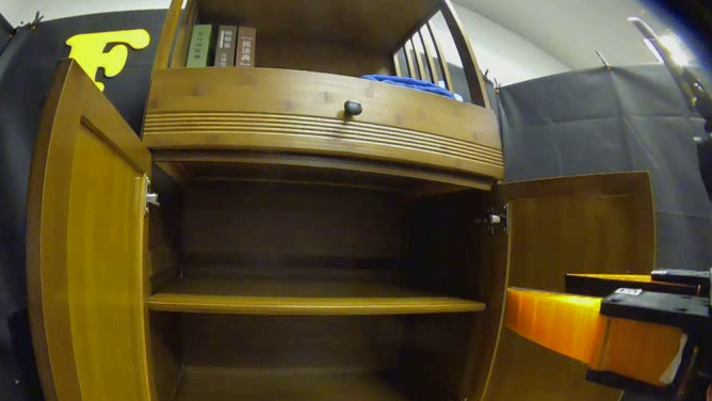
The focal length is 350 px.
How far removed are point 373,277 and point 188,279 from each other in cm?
45.2

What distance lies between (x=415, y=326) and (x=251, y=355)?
1.407ft

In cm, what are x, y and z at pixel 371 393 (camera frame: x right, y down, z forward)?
(6.5, 50.5, 69.5)

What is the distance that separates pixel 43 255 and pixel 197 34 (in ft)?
2.44

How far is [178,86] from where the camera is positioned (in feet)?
1.36

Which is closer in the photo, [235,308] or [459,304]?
[235,308]

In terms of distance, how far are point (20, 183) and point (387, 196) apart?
98.9 cm

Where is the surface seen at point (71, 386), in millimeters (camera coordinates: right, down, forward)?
(-165, 120, 120)

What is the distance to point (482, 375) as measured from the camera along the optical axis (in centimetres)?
49.1

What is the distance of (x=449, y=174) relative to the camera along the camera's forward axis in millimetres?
528

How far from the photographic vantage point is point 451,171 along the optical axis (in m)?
0.53

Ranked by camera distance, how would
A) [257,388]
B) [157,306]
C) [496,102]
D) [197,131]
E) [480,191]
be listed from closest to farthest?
[157,306] → [197,131] → [480,191] → [257,388] → [496,102]

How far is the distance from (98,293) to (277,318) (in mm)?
652

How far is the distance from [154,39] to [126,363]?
1043 mm

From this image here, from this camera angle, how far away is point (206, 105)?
0.42m

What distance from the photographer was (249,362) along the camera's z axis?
74.6cm

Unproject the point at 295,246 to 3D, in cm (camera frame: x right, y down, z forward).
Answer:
(-14.4, 12.6, 80.0)

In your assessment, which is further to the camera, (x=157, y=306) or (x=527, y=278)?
(x=527, y=278)

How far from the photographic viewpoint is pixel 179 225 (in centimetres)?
67.4

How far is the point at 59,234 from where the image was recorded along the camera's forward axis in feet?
0.45

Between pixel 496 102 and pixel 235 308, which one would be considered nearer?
pixel 235 308

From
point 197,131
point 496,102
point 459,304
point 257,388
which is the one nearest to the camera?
point 197,131

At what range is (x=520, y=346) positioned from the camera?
433 millimetres
